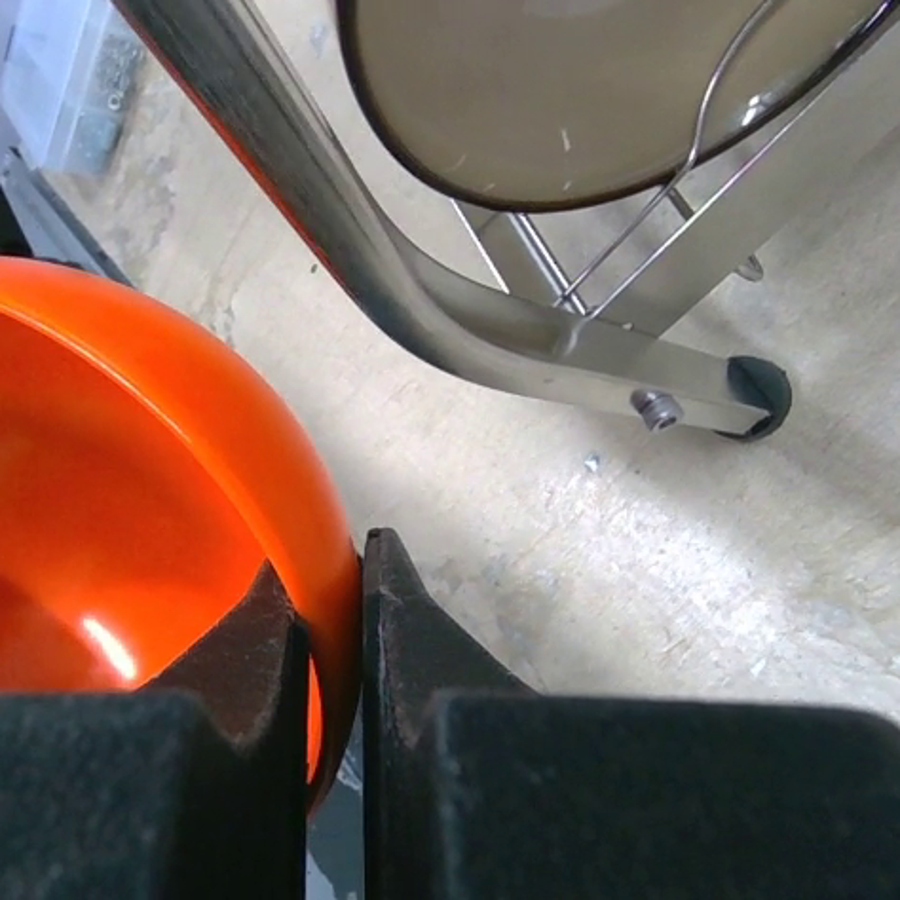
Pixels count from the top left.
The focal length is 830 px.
The along-axis distance from the fingertips to the orange bowl at x=42, y=464 works out to 0.6 inches.
Ignoring sideways offset, the chrome rack leg at x=479, y=331 is ahead of the fingertips along the approach axis by 0.8 inches.
Seen from the wrist camera, the chrome rack leg at x=479, y=331 is offset from the fingertips by 0.9 inches right.
